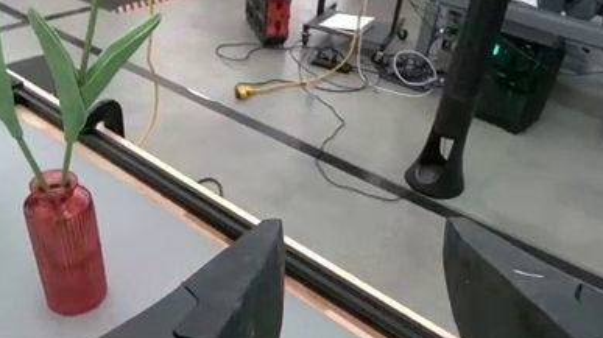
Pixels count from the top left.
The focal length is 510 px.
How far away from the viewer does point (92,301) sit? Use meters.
Close to 0.465 m.

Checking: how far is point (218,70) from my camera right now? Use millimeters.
It's about 2921 mm away.

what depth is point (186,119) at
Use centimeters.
Its depth is about 244.7 cm.

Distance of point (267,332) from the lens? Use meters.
Close to 0.087 m.

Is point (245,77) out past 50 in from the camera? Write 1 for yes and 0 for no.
1

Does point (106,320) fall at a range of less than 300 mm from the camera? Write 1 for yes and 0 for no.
0

